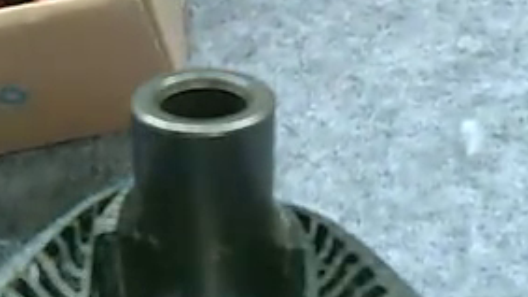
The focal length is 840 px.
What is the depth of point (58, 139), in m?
0.219
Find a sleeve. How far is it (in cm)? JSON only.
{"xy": [204, 144], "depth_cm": 9.8}
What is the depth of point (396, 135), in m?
0.207
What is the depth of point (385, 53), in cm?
22.1
